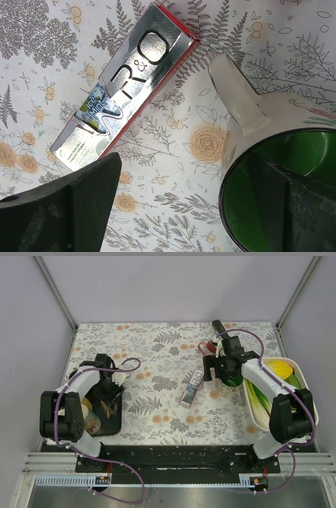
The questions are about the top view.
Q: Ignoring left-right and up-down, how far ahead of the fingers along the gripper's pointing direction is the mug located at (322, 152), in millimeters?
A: Around 42 millimeters forward.
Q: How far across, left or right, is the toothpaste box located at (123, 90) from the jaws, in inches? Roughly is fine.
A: Probably 2 inches left.
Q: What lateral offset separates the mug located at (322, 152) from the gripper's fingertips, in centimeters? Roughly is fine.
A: Roughly 14 centimeters right.
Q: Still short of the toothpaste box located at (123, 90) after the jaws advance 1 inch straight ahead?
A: yes
